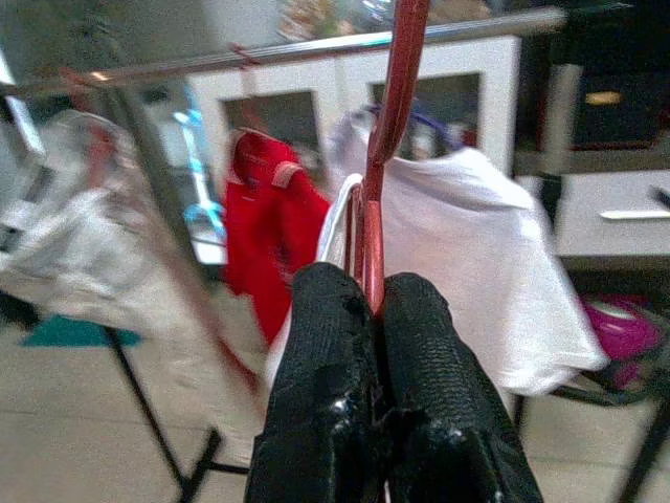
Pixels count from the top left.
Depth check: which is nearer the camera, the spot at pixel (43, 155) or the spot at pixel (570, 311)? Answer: The spot at pixel (570, 311) is closest.
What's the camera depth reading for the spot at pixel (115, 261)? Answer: Somewhere near 41.6 cm.
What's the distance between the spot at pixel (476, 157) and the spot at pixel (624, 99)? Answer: Somewhere around 69.9 cm.
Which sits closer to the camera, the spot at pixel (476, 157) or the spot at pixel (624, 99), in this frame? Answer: The spot at pixel (476, 157) is closer.
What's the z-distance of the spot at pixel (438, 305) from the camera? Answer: Depth: 7.8 cm.
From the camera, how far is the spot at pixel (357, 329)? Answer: Roughly 6.9 cm.
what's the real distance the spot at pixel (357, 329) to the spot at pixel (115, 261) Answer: Around 41.4 cm.
